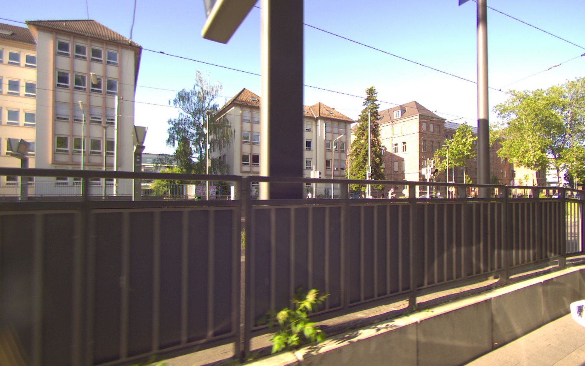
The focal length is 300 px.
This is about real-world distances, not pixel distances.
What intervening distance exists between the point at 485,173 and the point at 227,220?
360 inches

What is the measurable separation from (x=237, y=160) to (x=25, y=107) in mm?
25268

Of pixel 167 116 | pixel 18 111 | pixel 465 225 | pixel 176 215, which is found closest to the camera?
pixel 465 225

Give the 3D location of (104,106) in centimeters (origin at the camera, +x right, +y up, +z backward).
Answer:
(-2102, 834, -3315)

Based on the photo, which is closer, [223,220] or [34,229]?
[34,229]

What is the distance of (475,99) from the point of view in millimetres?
3194

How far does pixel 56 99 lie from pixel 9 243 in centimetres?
3143

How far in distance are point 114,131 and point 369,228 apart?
38014mm

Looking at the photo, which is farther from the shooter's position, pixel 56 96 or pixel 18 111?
pixel 18 111

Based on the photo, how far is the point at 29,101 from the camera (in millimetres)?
34202

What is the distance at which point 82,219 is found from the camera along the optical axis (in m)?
13.8

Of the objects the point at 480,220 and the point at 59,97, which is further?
the point at 59,97

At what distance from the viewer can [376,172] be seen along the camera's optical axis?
1850 inches

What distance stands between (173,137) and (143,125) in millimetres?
31011

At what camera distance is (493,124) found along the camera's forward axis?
55.3 m

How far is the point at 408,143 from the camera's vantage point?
61.6 meters

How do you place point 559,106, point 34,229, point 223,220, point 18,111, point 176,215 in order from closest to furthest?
point 34,229 → point 223,220 → point 176,215 → point 18,111 → point 559,106

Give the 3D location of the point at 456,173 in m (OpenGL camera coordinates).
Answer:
(41.17, 2.82, -76.16)

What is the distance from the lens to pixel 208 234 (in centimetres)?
936

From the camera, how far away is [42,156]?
99.4 ft

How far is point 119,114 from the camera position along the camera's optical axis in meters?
33.7

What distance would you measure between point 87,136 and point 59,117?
2.93m

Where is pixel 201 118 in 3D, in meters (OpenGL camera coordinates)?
(-13.60, 9.31, -43.70)
